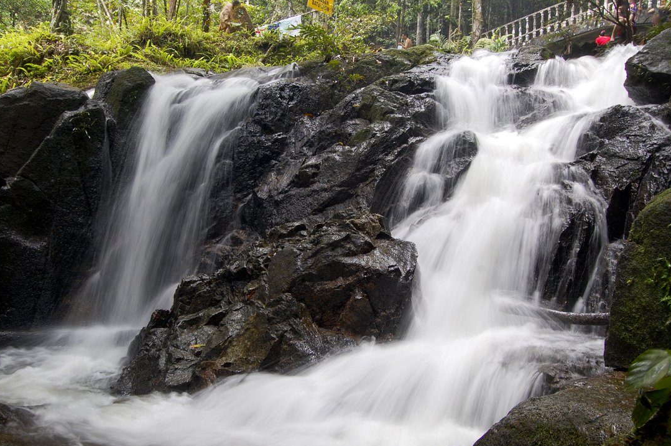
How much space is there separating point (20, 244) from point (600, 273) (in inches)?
290

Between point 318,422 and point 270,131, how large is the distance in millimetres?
5451

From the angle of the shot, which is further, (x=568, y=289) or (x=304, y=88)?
(x=304, y=88)

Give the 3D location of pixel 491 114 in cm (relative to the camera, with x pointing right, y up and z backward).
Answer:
(307, 214, -984)

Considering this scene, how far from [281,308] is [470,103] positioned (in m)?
6.57

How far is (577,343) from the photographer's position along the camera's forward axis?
14.7 ft

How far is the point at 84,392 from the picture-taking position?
4.92 metres

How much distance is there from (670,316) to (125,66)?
1108cm

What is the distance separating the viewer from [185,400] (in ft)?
14.8

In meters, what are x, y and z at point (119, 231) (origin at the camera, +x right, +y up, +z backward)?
(-3.39, -0.14, -7.69)

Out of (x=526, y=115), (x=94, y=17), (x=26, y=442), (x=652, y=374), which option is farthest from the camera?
(x=94, y=17)

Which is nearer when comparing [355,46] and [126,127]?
[126,127]

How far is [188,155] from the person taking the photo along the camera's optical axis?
27.1 ft

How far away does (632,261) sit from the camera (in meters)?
3.29

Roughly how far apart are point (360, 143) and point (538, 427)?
5435mm

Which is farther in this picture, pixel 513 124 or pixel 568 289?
pixel 513 124

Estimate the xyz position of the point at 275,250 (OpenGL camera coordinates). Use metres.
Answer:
(-0.73, -0.34, -5.99)

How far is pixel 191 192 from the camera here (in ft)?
26.0

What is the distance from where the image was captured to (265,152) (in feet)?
26.9

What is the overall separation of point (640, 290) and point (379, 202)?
4136 mm

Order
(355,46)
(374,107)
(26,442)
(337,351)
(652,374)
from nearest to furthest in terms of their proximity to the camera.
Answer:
(652,374) < (26,442) < (337,351) < (374,107) < (355,46)

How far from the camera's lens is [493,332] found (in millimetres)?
5154

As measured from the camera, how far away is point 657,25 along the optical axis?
1168 centimetres
